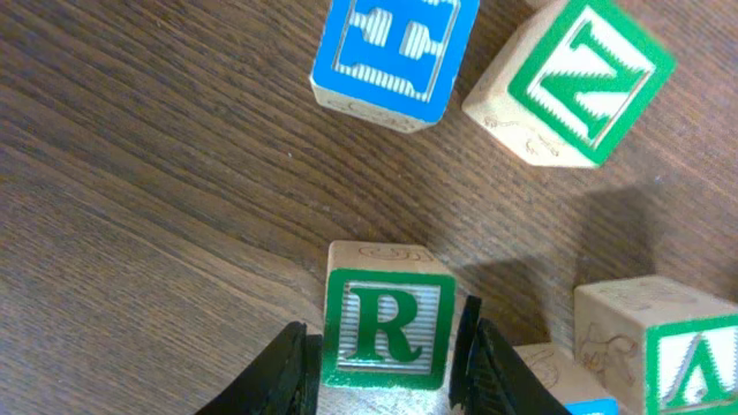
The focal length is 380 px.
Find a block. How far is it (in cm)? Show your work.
Position in the image: (393, 44)
Endpoints: (324, 30), (457, 71)
Size in the image = sqrt((457 - 324)^2 + (71 - 30)^2) = 139 px
Physical size ≈ 3.0 cm
Distance = focal length * physical size / size in the image = 380 * 3.0 / 139 = 8.2 cm
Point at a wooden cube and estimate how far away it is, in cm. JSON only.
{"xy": [654, 327], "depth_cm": 9.5}
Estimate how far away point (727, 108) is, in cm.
12.0
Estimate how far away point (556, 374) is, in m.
0.108
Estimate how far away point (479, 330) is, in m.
0.082
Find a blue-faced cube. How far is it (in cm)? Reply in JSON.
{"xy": [570, 382], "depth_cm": 10.4}
